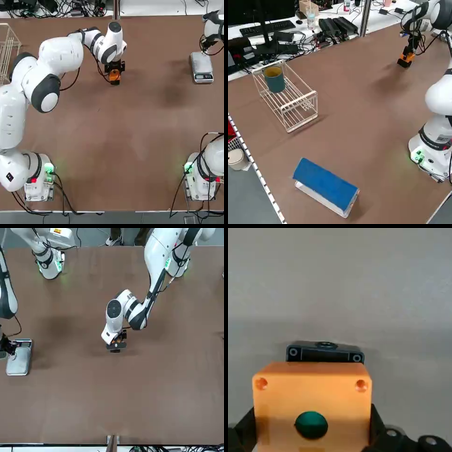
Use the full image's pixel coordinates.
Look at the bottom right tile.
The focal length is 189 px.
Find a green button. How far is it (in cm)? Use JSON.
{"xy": [310, 425], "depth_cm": 12.1}
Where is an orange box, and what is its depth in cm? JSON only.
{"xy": [311, 397], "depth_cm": 11.9}
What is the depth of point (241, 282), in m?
0.187
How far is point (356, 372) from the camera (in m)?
0.126
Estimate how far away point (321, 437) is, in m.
0.122
